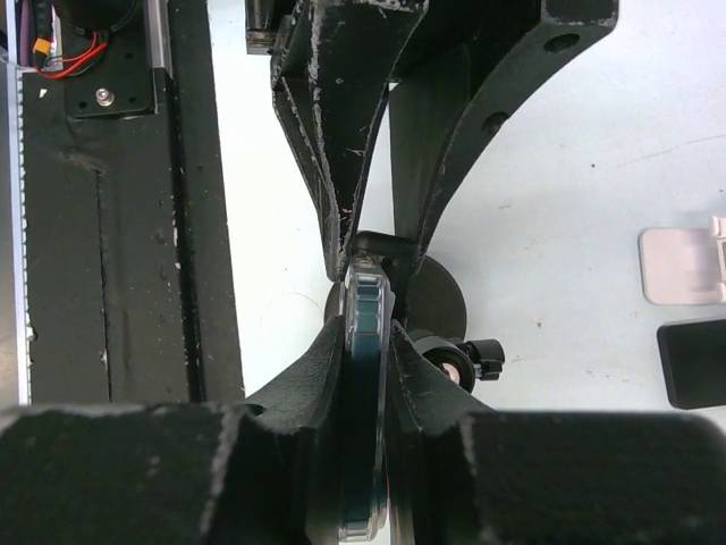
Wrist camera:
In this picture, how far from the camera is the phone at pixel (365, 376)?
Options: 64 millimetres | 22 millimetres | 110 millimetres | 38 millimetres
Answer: 110 millimetres
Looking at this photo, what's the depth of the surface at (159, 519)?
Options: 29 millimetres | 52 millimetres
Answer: 29 millimetres
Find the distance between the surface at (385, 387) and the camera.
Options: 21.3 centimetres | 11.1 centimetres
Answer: 11.1 centimetres
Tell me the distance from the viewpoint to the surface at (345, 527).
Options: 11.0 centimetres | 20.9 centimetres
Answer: 11.0 centimetres
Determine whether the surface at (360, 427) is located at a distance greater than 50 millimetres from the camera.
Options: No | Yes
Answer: Yes
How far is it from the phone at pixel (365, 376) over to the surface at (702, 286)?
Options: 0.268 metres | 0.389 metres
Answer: 0.389 metres
